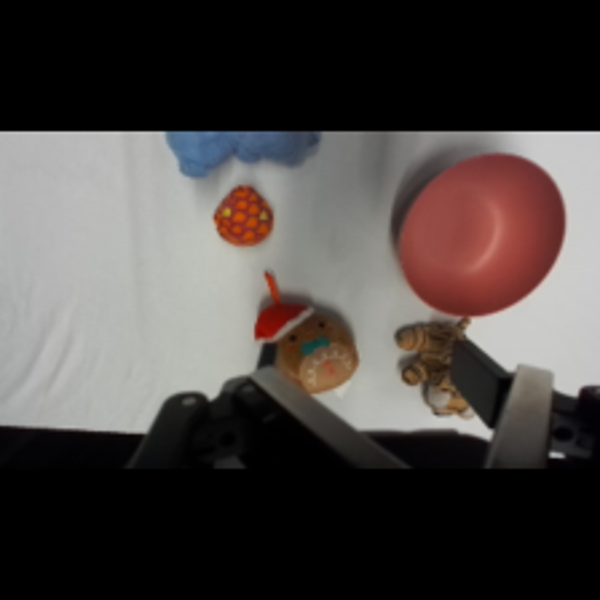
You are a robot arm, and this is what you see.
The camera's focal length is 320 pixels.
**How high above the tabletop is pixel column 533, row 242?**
4.2 cm.

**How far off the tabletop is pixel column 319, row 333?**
5.7 cm.

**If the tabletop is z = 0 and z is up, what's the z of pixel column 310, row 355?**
7.7 cm.

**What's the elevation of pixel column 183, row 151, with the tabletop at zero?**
7.1 cm.

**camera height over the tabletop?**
41.2 cm.

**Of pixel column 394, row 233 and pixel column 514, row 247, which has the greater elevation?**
Pixel column 514, row 247.

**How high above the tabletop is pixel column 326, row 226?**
0.0 cm.

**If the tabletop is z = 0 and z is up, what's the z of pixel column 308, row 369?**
8.1 cm.

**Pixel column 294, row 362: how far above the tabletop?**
7.5 cm.

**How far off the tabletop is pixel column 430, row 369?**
2.3 cm.

